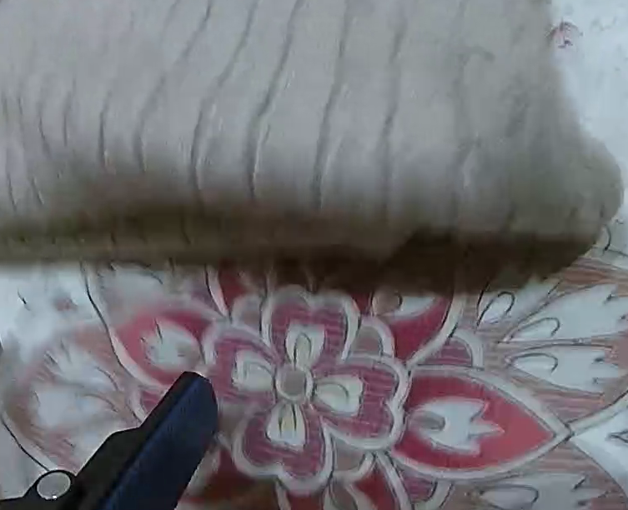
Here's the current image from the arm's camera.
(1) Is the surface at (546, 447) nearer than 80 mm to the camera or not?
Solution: No.
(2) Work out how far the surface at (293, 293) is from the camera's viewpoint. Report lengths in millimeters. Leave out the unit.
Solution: 144
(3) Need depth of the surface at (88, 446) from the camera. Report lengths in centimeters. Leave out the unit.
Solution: 14.1
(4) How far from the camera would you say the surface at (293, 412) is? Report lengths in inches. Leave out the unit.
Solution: 5.1
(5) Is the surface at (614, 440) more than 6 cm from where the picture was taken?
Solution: Yes.
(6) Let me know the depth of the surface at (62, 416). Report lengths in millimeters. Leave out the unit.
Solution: 148
